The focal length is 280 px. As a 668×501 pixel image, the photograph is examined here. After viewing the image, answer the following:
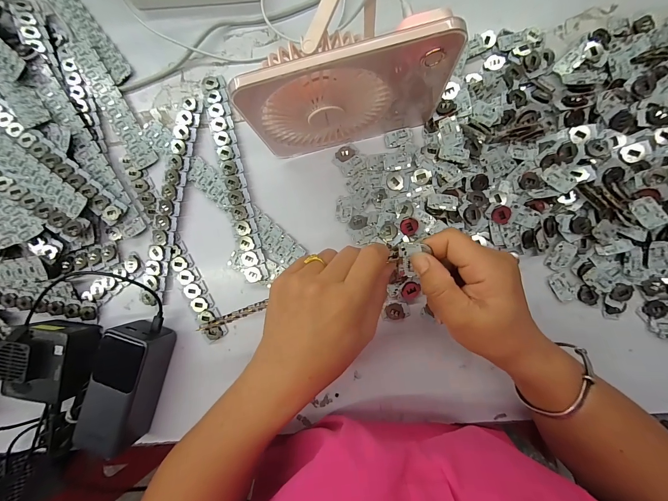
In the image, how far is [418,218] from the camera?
0.978ft

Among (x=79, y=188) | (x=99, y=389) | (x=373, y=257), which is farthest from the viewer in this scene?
(x=79, y=188)

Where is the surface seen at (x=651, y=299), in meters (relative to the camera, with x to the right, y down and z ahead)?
(0.315, 0.049, 0.282)

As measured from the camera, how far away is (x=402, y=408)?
0.312 metres

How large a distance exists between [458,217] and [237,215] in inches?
9.49

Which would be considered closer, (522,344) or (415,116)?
(522,344)

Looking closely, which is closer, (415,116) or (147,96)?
(415,116)

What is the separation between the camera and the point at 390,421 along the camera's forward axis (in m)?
0.312

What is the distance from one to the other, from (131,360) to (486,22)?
20.85 inches

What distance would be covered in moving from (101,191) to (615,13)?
0.600 m

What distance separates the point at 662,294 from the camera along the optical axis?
28.0 cm

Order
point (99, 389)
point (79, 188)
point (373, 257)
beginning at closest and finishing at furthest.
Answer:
point (373, 257), point (99, 389), point (79, 188)

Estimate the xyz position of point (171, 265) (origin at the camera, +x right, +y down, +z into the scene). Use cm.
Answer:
(-19.4, 1.8, 33.8)

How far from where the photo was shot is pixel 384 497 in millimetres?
173

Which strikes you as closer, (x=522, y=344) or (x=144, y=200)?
(x=522, y=344)

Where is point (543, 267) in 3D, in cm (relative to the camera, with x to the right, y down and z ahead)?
(22.0, 1.8, 29.8)

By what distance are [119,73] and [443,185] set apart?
414mm

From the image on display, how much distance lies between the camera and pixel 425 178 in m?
0.302

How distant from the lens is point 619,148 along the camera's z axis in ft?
0.908

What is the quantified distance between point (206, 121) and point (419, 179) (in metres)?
0.258

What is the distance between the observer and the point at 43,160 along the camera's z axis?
0.325 meters

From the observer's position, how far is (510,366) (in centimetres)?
22.1

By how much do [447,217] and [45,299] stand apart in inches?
18.54
